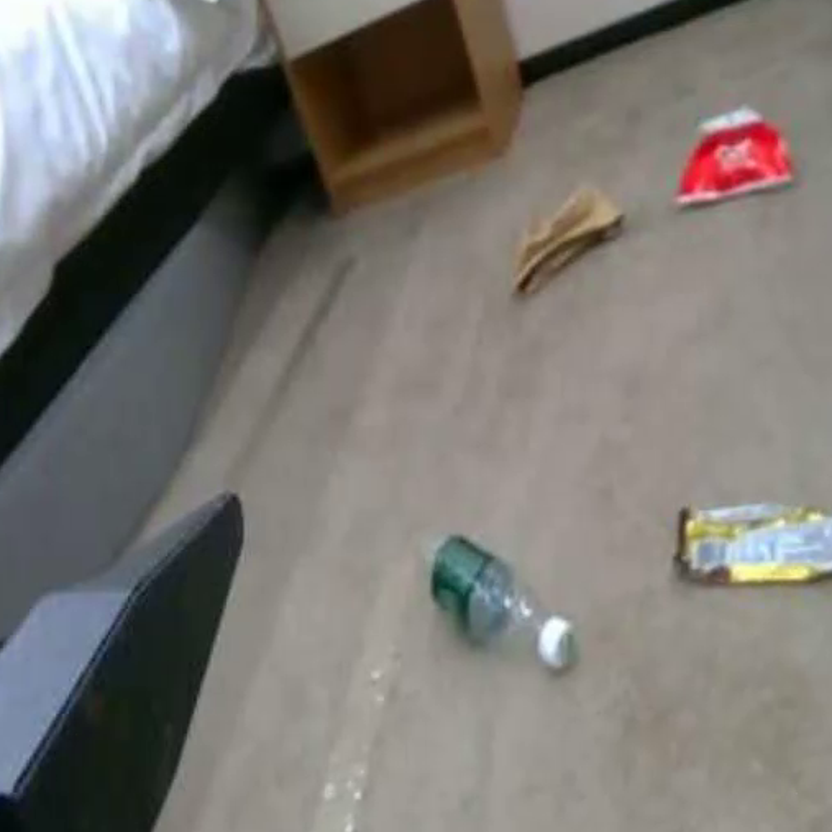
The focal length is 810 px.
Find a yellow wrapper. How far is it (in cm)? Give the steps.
Position in the image: (781, 545)
Endpoints: (790, 507), (790, 583)
Size in pixels = 583 - 507 = 76 px
True size ≈ 6.3 cm
Depth = focal length × true size / size in pixels = 810 × 6.3 / 76 = 67.1 cm
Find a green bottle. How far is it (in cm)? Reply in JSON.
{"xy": [486, 599], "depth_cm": 75.6}
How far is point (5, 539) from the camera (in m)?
0.987
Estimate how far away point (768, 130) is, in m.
1.171
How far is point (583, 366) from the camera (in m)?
1.040
